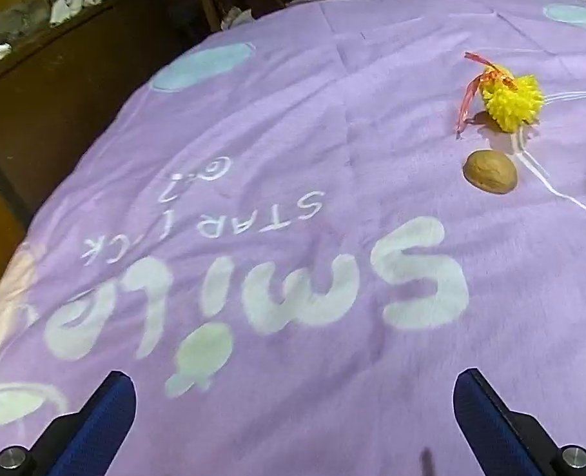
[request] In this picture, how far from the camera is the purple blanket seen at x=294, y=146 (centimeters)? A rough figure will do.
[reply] About 29 centimeters
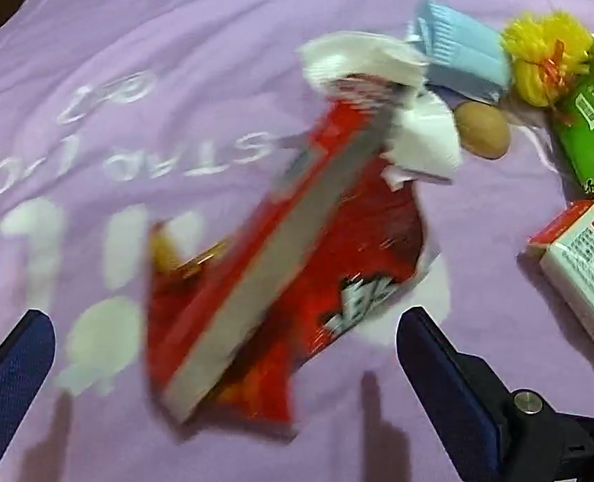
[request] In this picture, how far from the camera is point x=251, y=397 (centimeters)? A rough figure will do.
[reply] About 12 centimeters
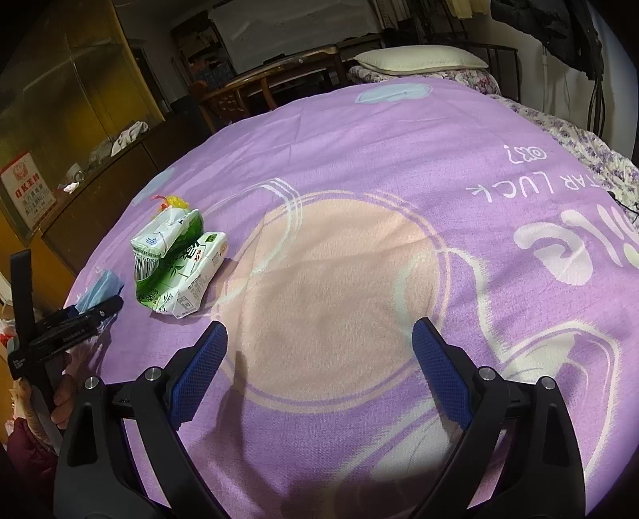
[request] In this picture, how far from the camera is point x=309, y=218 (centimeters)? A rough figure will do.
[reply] About 19 centimeters
